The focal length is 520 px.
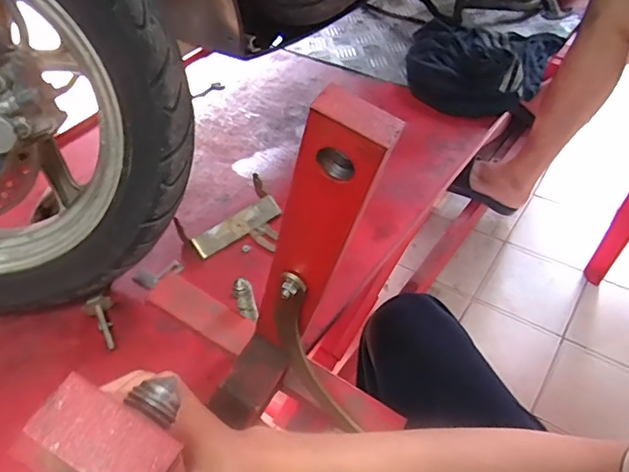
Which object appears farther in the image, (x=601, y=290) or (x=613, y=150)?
(x=613, y=150)

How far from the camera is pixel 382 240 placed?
68.2 cm

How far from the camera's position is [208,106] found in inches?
37.04

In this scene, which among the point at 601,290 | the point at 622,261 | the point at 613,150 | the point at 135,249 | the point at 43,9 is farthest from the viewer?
the point at 622,261

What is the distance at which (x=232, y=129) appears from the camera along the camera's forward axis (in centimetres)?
89.2

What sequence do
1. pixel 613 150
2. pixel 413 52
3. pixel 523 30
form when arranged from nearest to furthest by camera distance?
pixel 413 52 → pixel 523 30 → pixel 613 150

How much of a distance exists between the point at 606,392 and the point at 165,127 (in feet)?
3.303

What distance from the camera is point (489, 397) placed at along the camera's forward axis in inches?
21.61

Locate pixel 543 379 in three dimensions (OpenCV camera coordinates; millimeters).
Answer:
(478, 299, 1090)

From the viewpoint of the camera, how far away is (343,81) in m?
1.008

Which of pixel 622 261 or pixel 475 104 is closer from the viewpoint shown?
pixel 475 104

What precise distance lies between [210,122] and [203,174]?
130 millimetres

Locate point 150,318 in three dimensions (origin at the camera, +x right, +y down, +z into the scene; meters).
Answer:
(-0.195, 0.098, 0.622)

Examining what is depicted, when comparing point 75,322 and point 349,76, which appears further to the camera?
point 349,76

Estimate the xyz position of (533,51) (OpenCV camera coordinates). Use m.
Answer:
(0.385, -0.324, 0.926)

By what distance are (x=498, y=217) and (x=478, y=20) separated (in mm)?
493

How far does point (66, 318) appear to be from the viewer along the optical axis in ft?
2.132

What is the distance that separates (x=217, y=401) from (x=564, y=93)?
101.2cm

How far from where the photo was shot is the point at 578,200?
1.396 metres

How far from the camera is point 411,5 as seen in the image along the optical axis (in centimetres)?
115.8

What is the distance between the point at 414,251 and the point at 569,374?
1.429 feet

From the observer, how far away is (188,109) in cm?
54.5

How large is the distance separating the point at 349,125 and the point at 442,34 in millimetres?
879
